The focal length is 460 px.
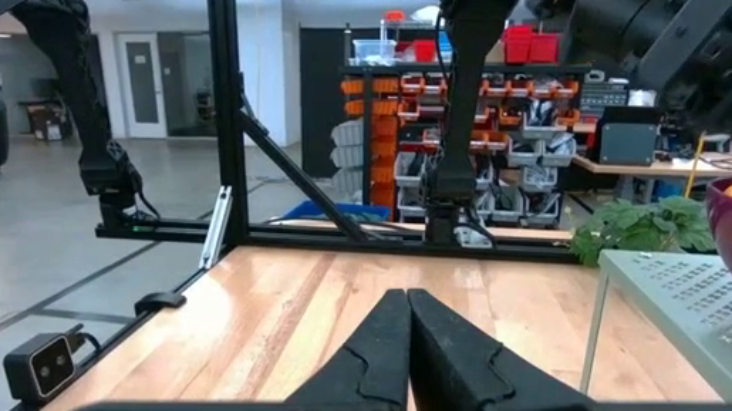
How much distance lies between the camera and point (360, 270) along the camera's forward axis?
2.361ft

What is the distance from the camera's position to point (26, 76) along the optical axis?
452.9cm

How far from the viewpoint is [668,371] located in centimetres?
46.2

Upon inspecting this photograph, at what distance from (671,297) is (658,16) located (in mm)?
176

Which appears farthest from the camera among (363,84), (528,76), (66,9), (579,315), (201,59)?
(201,59)

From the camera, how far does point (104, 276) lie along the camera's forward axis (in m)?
2.580

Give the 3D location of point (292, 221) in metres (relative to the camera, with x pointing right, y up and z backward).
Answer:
(-0.146, -0.032, -0.910)

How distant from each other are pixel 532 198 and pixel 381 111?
38.28 inches

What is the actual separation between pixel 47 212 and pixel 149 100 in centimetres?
159.3

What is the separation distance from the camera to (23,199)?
13.526 ft

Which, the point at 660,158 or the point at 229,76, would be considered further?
the point at 660,158

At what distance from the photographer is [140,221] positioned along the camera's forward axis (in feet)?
2.823

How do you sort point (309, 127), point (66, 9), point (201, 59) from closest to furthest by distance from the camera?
point (66, 9) → point (309, 127) → point (201, 59)

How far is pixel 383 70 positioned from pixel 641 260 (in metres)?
2.480

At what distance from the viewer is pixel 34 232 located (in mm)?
3280

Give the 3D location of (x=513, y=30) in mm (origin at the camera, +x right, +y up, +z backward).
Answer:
(690, 813, -2195)

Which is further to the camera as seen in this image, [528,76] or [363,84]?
[363,84]

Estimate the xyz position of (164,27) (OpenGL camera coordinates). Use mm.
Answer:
(-2024, 1777, -4658)

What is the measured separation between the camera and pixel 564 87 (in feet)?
7.373

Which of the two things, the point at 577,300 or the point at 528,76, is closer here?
the point at 577,300

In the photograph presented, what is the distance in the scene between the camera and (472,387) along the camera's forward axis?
0.061m

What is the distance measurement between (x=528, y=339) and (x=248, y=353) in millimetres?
316

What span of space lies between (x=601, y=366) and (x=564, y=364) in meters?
0.038
